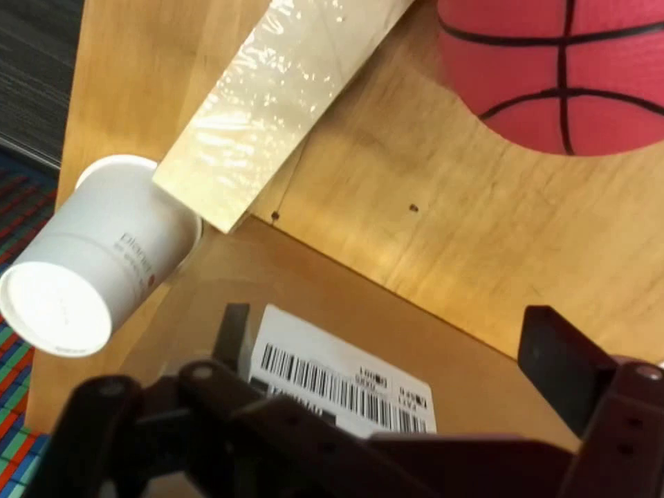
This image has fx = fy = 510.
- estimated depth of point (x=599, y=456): 8.5 centimeters.
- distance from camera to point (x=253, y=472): 9.4 centimeters.
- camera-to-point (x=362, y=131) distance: 29.8 centimeters.
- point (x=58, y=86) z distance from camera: 119.0 centimeters.
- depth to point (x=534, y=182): 30.5 centimeters.
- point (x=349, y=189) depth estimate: 31.7 centimeters.
